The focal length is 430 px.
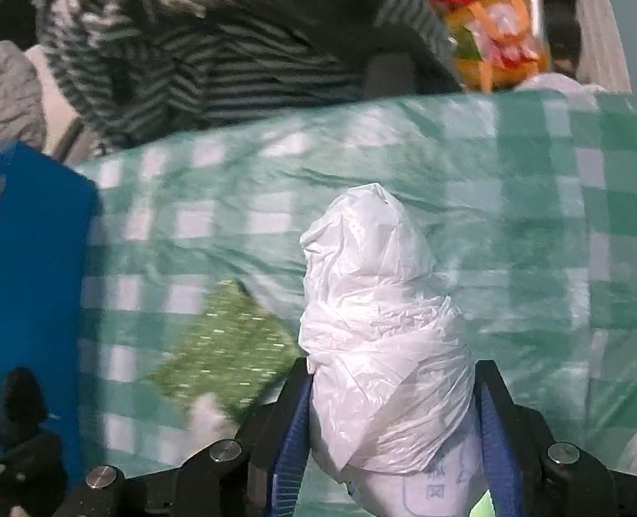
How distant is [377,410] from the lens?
97 mm

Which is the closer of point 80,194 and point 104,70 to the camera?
point 80,194

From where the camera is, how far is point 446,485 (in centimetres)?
9.7

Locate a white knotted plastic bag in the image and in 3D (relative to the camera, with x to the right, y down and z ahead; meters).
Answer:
(378, 288), at (0.016, 0.008, 0.115)

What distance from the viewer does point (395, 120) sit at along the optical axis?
0.942 feet

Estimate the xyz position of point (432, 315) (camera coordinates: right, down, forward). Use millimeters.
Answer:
(30, 15, 109)

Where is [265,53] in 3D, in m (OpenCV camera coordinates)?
(-0.073, -0.250, 0.483)

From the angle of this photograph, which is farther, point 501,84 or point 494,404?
point 501,84

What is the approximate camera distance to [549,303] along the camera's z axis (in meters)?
0.216

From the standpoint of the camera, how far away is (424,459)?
97mm

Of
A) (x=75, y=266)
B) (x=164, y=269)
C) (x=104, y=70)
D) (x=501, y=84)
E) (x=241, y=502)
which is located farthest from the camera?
(x=501, y=84)

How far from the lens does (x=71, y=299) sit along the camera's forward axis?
358mm

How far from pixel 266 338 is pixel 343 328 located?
0.544 feet

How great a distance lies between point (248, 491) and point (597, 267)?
8.84 inches

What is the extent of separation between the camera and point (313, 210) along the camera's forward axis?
29.2cm

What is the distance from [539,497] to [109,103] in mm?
655

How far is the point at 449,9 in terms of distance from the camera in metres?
0.819

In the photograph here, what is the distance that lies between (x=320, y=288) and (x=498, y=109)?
0.696ft
